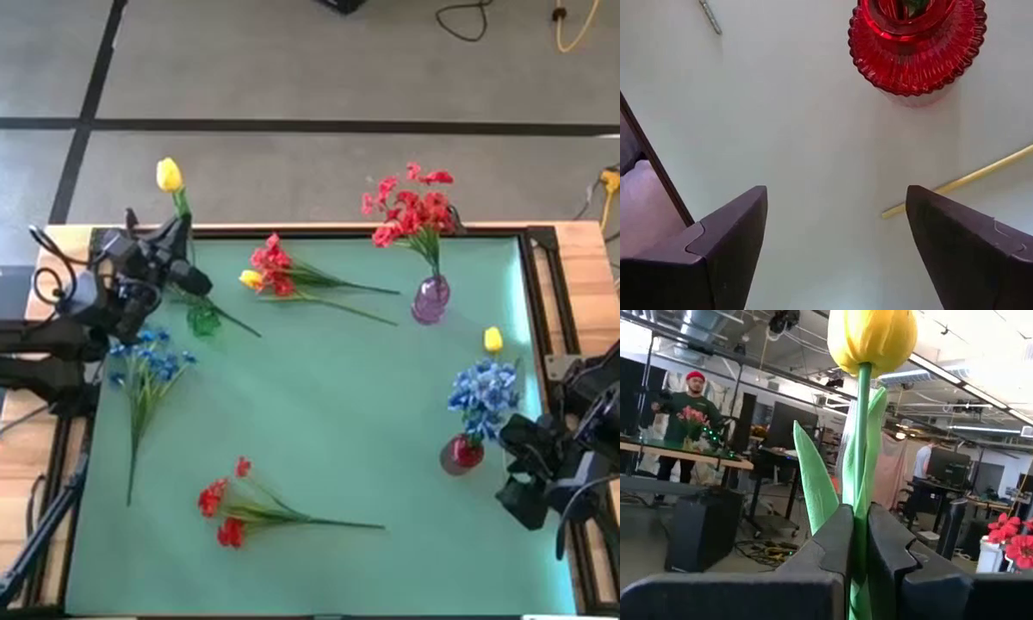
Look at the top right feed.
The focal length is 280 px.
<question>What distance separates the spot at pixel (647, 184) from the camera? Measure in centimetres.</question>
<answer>55 cm</answer>
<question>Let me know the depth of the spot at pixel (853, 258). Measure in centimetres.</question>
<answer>24 cm</answer>
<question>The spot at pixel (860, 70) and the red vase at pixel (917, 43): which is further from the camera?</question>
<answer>The spot at pixel (860, 70)</answer>
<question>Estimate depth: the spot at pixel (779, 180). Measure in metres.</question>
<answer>0.25 m</answer>
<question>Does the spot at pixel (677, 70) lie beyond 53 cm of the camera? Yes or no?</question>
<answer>No</answer>
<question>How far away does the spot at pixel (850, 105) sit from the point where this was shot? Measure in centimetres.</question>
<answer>23 cm</answer>
